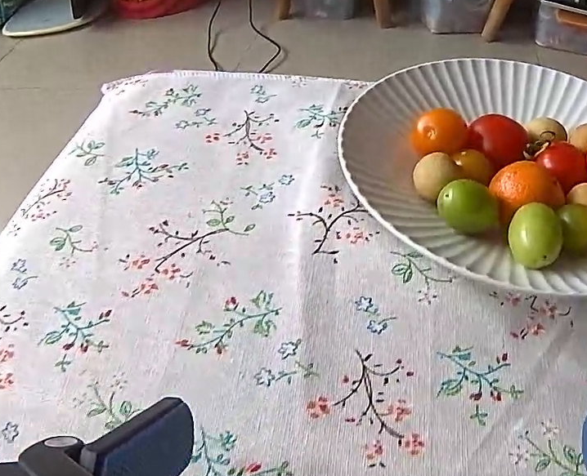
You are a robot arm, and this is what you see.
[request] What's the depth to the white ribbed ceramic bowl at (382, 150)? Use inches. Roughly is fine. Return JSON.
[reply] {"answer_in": 13}
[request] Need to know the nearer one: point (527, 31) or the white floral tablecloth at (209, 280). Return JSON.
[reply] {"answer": "white floral tablecloth at (209, 280)"}
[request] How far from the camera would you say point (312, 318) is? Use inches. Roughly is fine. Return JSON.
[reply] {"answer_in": 11}
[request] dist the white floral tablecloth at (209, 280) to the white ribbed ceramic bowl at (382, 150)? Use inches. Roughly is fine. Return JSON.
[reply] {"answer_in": 4}
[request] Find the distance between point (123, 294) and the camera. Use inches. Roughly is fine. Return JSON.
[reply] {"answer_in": 12}
